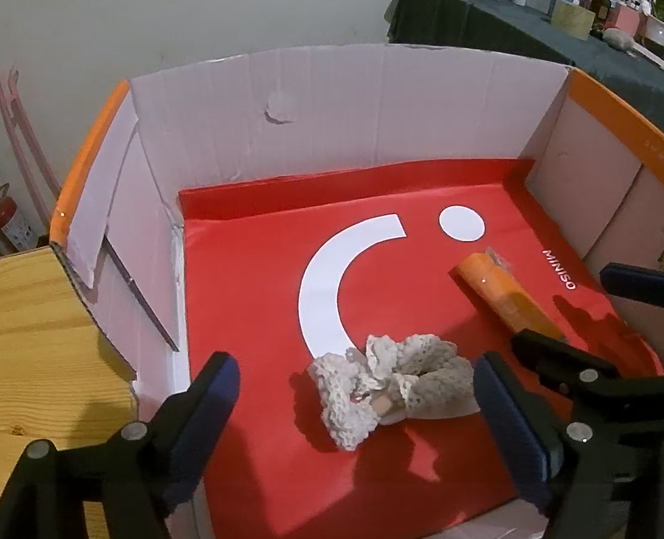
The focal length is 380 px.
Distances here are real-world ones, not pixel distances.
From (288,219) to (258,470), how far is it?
0.15 metres

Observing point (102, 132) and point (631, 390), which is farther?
point (102, 132)

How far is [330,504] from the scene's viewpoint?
0.13m

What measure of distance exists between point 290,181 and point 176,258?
83 mm

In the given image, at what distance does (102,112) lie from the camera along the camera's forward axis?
124 mm

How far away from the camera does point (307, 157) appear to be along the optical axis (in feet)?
0.70

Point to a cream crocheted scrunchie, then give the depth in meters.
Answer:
(386, 384), 0.147 meters

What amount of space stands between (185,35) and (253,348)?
0.97 meters

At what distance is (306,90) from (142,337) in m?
0.15

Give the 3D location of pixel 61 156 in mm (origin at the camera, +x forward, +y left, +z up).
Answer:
(914, 865, 345)

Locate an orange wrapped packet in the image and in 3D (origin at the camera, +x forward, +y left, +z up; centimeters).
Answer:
(507, 299), at (18.7, -9.5, -1.7)

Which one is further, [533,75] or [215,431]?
[533,75]

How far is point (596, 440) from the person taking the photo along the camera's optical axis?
0.199 feet

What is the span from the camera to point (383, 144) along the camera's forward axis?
219 millimetres

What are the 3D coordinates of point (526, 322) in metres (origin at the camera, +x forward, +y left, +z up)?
(0.176, -0.102, -0.029)

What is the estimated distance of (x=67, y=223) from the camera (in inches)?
3.44

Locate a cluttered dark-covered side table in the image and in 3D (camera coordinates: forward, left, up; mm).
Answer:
(619, 71), at (442, -502, 349)

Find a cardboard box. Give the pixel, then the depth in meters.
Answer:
(386, 122), 0.207 meters

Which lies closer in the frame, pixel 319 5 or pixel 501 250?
pixel 501 250

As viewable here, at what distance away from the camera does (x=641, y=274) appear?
0.14 m

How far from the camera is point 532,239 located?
9.11 inches
